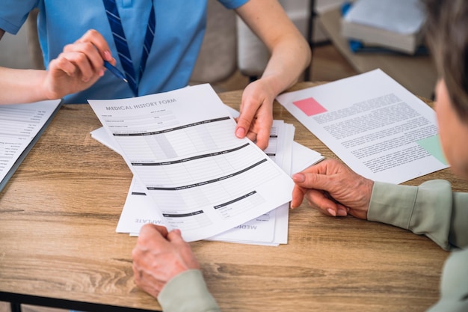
Query: How wide must the gripper open to fit around the document with pink block seen at 371,125 (metres)? Answer in a sentence.
Result: I'd estimate 0.2 m.
